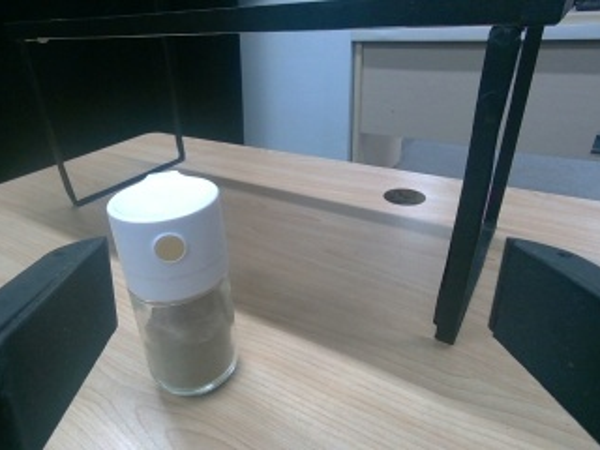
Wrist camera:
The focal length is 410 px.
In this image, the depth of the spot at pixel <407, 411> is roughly 12.4 inches.
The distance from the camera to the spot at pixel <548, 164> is 81.6 inches.
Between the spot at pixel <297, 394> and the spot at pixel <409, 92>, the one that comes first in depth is the spot at pixel <297, 394>.
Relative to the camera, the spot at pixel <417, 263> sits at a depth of 19.5 inches.
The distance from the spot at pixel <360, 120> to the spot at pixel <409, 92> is 9.9 inches.
